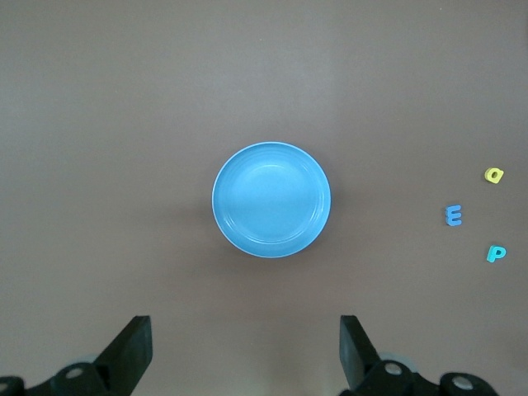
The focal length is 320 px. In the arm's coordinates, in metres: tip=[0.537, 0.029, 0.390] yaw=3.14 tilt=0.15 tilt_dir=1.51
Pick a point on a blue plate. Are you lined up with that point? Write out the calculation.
Blue plate: at (272, 189)
Where the gripper would land: (262, 184)
Offset right in the picture ≈ 0.017 m
Offset up in the picture ≈ -0.009 m
Picture right, in the arm's axes = (cos(yaw), sin(yaw)) = (cos(3.14), sin(3.14)) = (-1.000, 0.002)
Picture up, in the arm's axes = (-sin(yaw), cos(yaw)) = (-0.002, -1.000)
Move = offset right × picture right + offset up × picture up = 0.017 × (-1.000, 0.002) + (-0.009) × (-0.002, -1.000) = (-0.017, 0.009) m
New position = tip + move = (0.537, 0.029) + (-0.017, 0.009) = (0.520, 0.038) m
Distance to move = √((-0.017)² + 0.009²) = 0.019 m
Lined up (within 0.02 m)? 0.019 < 0.02, so yes
